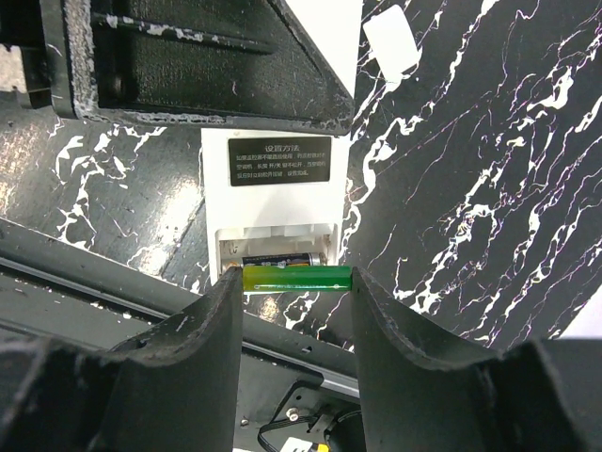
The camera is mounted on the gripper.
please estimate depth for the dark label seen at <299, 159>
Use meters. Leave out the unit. 0.133
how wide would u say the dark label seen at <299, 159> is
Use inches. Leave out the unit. 0.6
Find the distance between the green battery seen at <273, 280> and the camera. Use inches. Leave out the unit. 5.6
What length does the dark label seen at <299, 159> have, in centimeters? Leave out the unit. 3.7
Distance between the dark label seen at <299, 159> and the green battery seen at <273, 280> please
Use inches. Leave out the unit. 1.9
